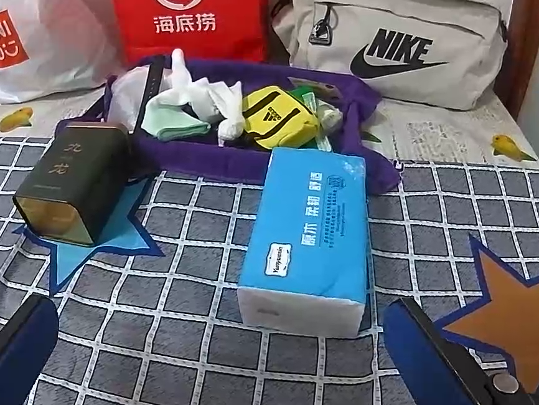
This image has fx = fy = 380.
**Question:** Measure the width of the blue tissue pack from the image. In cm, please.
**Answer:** 8.6 cm.

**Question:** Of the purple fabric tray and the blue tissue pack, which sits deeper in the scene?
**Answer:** The purple fabric tray.

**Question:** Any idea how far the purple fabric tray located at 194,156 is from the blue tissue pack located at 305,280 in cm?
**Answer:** 19.8 cm.

